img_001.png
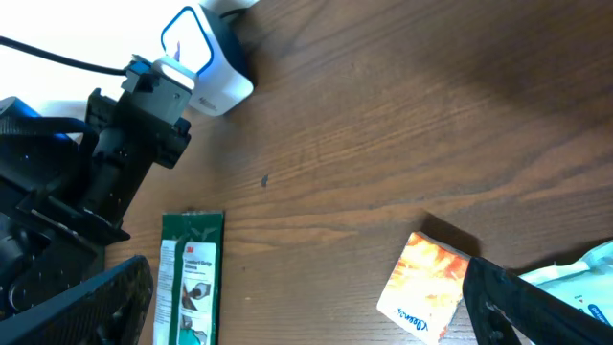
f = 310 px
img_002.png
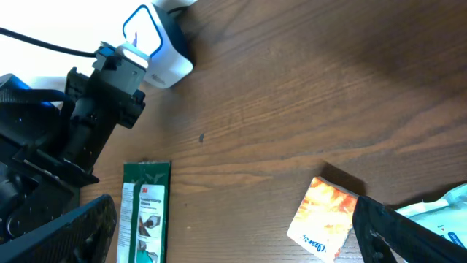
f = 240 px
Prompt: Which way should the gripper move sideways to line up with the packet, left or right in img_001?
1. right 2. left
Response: 2

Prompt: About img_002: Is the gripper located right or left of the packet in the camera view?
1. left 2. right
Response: 2

